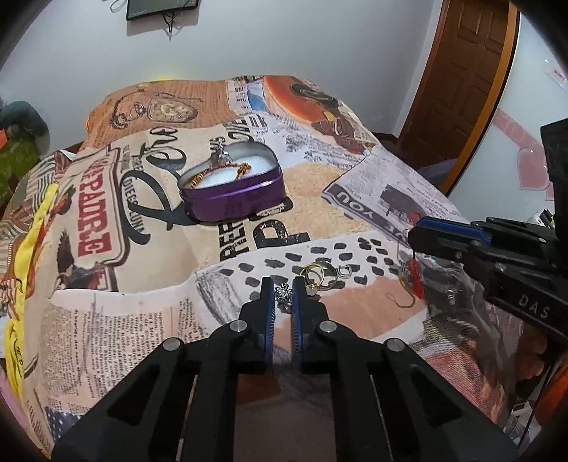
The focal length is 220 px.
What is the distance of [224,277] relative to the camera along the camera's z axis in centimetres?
13.8

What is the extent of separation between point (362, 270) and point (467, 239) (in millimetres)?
80

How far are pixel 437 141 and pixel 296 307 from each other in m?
2.068

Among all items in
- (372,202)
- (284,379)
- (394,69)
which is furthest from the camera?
(394,69)

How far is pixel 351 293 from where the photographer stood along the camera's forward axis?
0.451ft

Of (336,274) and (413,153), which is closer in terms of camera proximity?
(336,274)

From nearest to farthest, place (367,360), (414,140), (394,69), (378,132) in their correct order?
(367,360) < (394,69) < (414,140) < (378,132)

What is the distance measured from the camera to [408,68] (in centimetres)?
134.4

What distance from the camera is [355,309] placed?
0.129m

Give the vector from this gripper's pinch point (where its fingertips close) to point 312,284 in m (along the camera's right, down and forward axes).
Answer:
(0.018, 0.002, 0.011)

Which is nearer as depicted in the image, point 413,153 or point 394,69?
point 394,69

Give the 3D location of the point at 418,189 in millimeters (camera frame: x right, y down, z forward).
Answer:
(220, -65, 310)

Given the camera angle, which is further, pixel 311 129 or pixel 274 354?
pixel 311 129

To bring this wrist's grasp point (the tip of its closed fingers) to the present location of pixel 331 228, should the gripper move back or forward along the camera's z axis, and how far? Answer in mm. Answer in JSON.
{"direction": "forward", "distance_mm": 49}

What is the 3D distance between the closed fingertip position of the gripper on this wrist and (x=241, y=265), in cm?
3.4

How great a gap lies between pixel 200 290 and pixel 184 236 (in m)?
0.074

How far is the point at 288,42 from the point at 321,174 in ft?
4.421

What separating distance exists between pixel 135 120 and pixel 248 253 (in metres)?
0.450

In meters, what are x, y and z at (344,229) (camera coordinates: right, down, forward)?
(0.052, 0.000, 0.183)

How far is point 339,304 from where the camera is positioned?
132 mm

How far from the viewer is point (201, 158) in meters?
0.247

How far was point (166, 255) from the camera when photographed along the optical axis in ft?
0.559

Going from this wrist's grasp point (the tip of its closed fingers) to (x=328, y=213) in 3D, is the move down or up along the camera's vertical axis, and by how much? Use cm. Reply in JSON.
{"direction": "up", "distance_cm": 4.8}

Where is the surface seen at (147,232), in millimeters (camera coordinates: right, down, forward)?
(-133, 4, 181)

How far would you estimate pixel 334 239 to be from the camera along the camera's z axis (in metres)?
0.172

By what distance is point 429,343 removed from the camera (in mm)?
100

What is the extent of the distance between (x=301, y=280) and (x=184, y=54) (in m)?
1.376
